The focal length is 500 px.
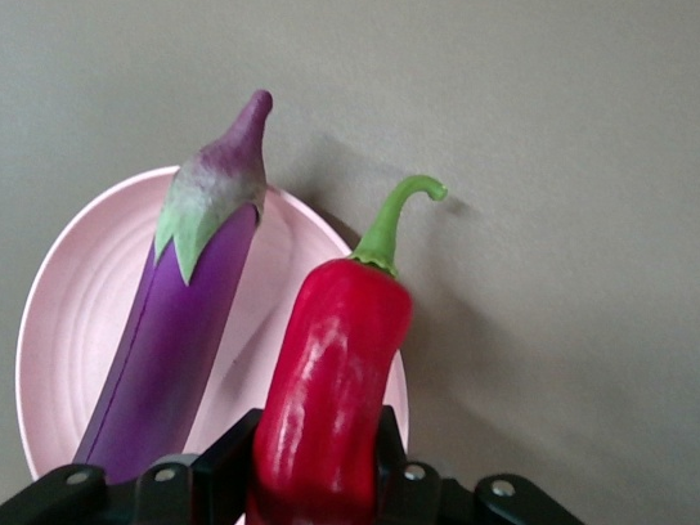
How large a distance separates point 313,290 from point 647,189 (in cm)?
12.9

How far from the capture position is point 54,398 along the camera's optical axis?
0.822 ft

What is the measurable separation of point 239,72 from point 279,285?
4.05 inches

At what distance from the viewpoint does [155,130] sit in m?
0.25

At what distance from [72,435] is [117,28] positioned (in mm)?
212

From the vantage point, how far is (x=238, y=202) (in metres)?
0.18

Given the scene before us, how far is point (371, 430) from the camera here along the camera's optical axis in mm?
127

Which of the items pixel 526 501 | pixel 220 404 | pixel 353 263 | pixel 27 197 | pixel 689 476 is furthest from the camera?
pixel 27 197

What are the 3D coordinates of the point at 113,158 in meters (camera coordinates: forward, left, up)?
(0.261, 0.124, 0.054)

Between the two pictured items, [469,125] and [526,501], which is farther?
[469,125]

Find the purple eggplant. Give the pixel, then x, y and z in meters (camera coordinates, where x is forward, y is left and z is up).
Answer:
(178, 336), at (0.181, 0.063, -0.027)

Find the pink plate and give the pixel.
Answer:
[68, 323]

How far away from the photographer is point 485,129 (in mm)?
198

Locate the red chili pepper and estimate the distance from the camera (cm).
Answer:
(331,363), 12.7 cm

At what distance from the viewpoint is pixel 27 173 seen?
281mm

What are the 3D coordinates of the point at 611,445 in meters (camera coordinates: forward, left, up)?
(0.183, -0.097, -0.068)

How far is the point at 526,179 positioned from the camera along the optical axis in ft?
0.63

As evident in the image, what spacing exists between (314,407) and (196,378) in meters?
0.08

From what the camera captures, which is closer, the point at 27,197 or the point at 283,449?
the point at 283,449

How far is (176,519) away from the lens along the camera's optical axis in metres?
0.09
